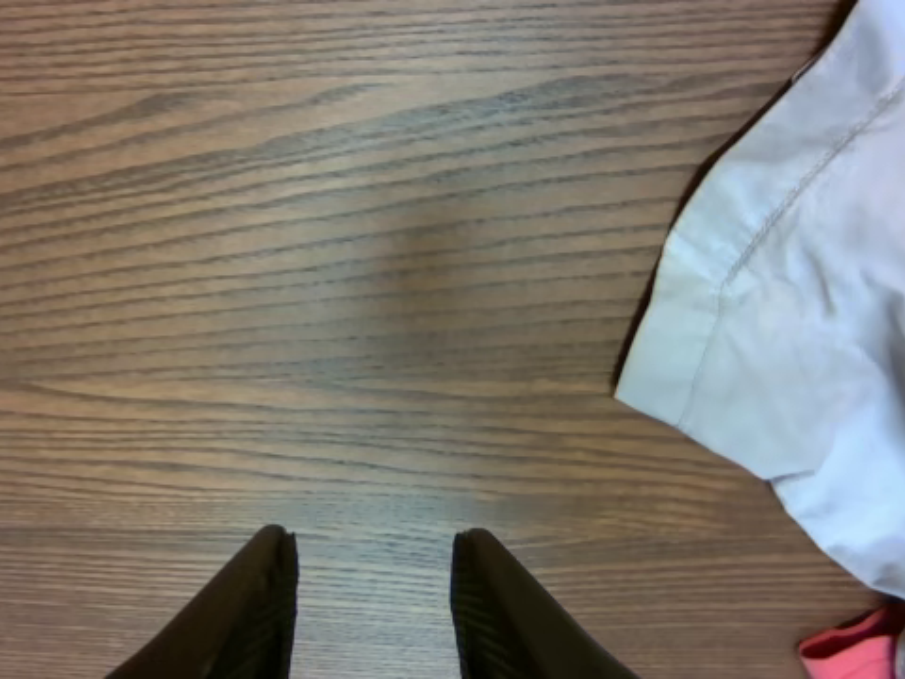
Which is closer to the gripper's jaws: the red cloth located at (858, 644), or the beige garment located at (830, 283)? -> The answer is the beige garment.
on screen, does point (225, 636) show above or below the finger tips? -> In the photo, point (225, 636) is below the finger tips.
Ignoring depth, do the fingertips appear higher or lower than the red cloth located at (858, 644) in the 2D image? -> The fingertips are higher in the 2D image.
